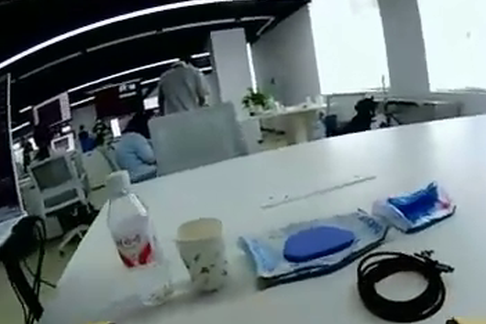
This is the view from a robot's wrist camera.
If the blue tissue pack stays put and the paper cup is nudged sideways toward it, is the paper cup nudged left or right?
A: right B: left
A
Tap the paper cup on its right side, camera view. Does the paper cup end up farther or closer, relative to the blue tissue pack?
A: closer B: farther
B
